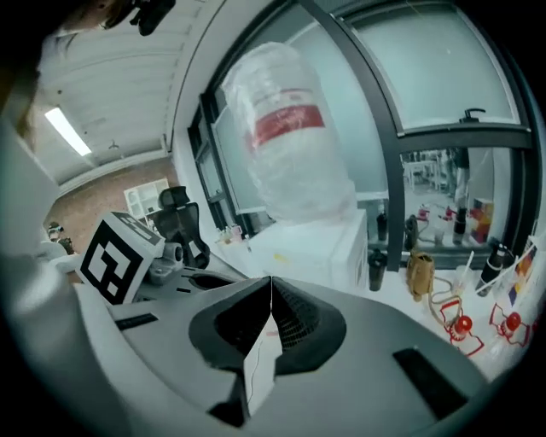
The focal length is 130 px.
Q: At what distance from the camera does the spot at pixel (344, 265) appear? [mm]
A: 204mm
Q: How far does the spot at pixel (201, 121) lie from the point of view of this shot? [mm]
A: 1856mm
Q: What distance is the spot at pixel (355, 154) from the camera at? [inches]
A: 24.3in
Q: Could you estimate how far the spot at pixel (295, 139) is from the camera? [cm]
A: 24.2cm
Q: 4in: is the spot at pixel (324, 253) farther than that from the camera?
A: Yes
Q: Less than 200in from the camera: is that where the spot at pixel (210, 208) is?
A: Yes
